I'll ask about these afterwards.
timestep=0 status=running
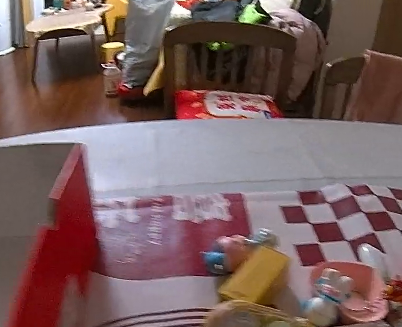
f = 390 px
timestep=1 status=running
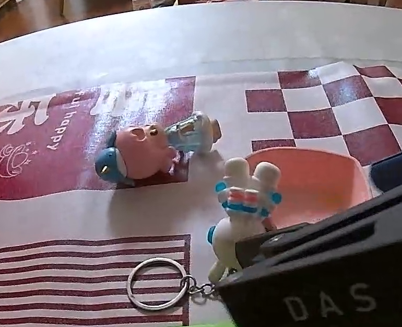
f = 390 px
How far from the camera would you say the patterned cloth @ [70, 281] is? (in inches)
7.1 inches
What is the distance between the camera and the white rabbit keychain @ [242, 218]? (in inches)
6.4 inches
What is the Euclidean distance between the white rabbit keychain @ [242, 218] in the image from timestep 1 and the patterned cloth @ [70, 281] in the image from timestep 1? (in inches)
3.6 inches
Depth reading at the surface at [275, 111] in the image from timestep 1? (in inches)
10.8 inches
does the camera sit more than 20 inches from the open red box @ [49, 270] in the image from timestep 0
no
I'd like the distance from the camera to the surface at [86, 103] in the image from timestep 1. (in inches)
12.1 inches
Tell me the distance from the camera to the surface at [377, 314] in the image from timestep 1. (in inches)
2.4 inches
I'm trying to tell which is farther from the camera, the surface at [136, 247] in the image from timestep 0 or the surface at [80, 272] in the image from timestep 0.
the surface at [136, 247] in the image from timestep 0
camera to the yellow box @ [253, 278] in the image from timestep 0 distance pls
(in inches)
11.8 inches
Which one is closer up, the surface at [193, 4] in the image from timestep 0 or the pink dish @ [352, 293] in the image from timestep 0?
the pink dish @ [352, 293] in the image from timestep 0
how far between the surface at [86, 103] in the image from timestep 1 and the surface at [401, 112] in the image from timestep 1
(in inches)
9.4 inches
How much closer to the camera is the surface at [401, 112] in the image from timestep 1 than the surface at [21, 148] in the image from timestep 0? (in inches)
3.7 inches
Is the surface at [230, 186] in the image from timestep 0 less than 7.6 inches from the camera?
no
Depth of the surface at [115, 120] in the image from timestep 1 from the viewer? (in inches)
11.1 inches
